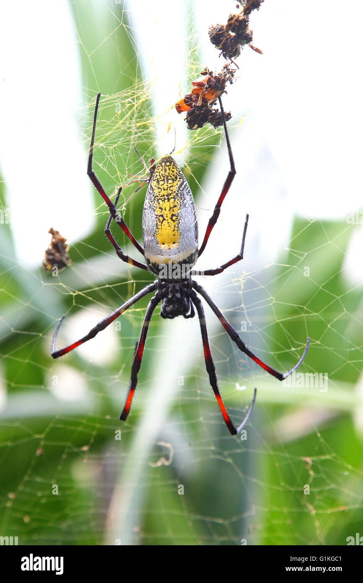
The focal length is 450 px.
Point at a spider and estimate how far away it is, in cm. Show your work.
Pixel: (172, 266)
Edges: (98, 95), (233, 433)
Apparent span = √((233 - 98)² + (433 - 95)²) = 364 px
Physical span ≈ 7.0 cm
Distance from the camera = focal length · physical span / apparent span = 450 · 7.0 / 364 = 8.7 cm
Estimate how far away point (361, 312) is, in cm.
10.7
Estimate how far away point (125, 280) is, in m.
0.114
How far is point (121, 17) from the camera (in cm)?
8.9
